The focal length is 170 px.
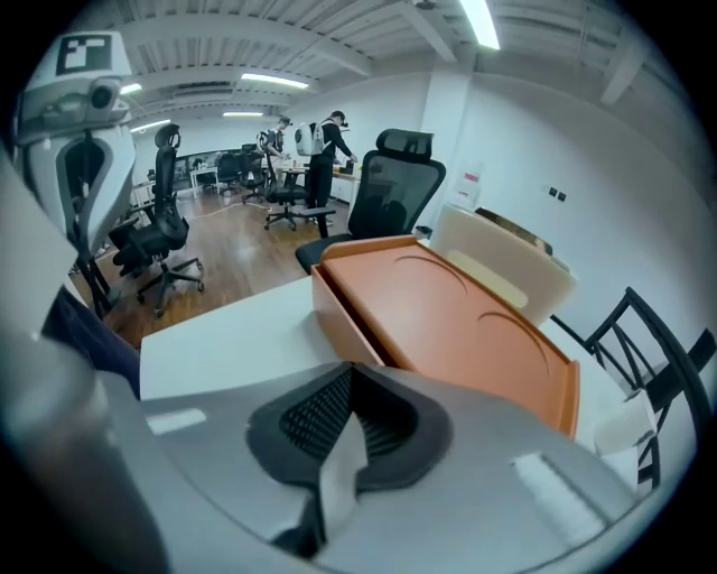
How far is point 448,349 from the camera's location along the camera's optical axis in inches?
4.23

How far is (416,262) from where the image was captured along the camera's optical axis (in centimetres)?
18.1

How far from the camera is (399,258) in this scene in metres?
0.183

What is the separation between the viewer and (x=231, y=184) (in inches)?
137.01

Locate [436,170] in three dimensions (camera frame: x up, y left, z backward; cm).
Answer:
(58.5, -42.5, -75.3)

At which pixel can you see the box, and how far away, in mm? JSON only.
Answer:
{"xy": [447, 325], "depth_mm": 124}

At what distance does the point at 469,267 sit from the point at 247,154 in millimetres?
4188

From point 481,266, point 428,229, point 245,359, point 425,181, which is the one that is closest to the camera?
point 245,359

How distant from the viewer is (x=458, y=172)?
1795 millimetres

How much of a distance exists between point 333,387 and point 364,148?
3658mm

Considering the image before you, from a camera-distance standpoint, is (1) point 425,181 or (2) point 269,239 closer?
(1) point 425,181

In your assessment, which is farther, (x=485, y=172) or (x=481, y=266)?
(x=485, y=172)

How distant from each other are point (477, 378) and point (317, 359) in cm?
13.3

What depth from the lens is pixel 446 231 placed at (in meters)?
0.225

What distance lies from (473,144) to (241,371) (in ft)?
9.005

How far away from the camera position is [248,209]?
284.8 cm

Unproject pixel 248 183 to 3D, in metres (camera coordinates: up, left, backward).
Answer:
(2.047, 2.238, -2.883)

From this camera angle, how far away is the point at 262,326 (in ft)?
0.551
